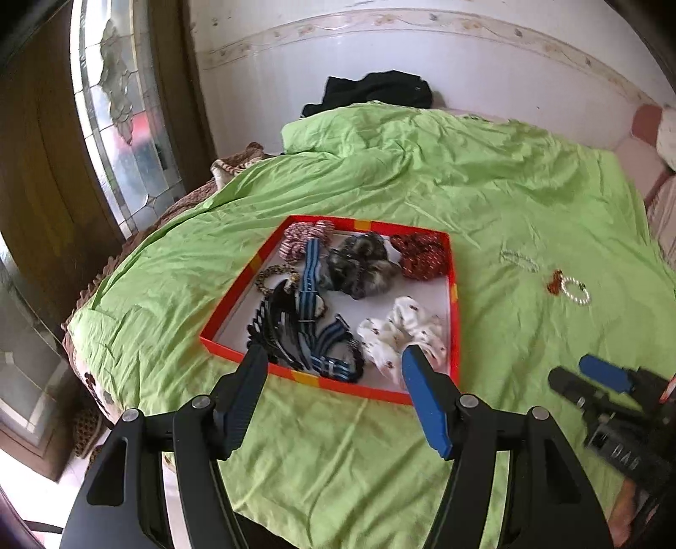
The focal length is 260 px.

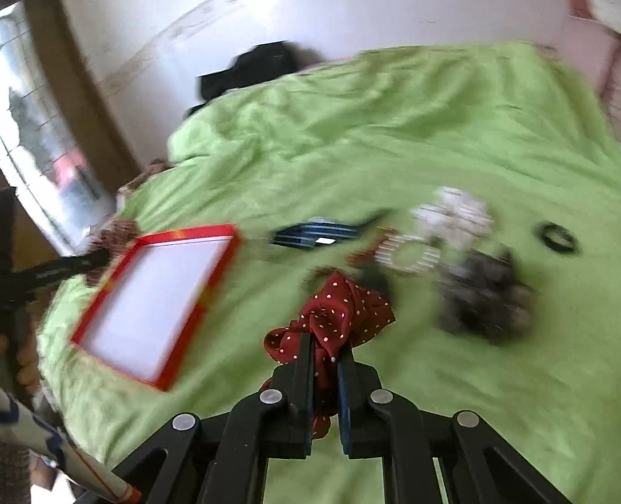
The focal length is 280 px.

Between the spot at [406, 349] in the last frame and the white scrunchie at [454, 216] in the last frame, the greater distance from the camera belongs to the white scrunchie at [454, 216] in the last frame.
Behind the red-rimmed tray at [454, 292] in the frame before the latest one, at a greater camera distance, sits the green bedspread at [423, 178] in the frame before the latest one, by 286 mm.
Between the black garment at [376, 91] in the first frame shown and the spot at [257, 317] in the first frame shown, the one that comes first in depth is the spot at [257, 317] in the first frame shown.
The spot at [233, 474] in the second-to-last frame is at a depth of 173 mm.
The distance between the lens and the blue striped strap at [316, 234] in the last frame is 368 mm.
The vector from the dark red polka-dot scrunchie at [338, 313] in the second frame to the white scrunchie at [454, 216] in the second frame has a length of 242 mm.
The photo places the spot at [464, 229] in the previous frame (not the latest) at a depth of 418 mm.
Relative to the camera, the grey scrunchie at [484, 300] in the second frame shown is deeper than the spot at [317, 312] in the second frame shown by 63 mm.
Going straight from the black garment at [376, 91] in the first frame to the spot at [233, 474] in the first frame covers 877 mm.
